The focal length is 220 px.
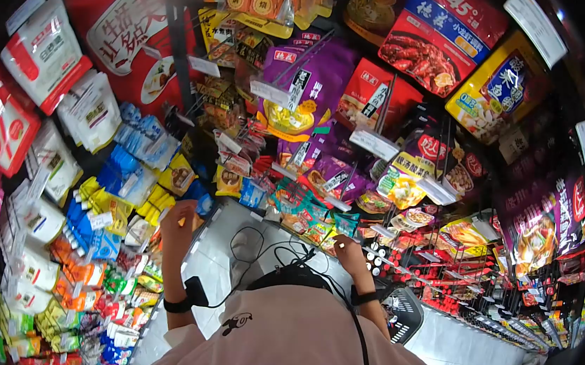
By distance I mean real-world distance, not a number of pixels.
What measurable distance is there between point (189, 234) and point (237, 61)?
1.796 feet

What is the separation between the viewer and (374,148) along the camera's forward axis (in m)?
0.352

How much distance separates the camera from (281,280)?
568 mm

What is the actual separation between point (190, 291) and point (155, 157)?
1.799 ft

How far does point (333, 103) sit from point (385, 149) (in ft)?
0.923

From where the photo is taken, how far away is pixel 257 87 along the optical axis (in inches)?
14.27

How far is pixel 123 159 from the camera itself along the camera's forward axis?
1.899 feet

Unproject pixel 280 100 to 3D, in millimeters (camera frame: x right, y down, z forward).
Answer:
(-22, -150, 374)

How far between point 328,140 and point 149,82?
0.850m

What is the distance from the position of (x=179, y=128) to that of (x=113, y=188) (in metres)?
0.802

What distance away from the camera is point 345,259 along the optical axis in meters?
0.513

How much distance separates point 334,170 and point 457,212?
0.477 metres

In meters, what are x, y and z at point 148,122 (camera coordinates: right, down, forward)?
(-0.489, -0.214, 0.602)

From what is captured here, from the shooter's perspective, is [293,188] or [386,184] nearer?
[386,184]

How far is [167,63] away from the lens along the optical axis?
31.39 inches

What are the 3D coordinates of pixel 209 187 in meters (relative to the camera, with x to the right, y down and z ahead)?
(-0.517, 0.026, 1.291)

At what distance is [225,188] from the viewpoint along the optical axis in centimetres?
129.3

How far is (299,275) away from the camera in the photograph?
577 mm

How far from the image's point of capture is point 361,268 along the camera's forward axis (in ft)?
1.569
